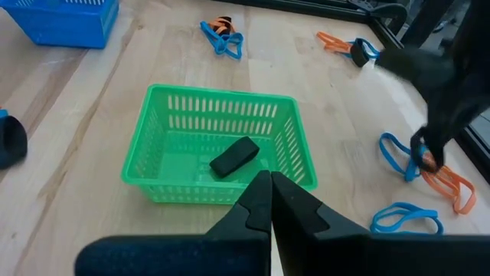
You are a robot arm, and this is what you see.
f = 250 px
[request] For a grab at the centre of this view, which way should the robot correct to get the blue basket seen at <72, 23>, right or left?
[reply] left
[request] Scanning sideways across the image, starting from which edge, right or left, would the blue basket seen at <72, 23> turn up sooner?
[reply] left
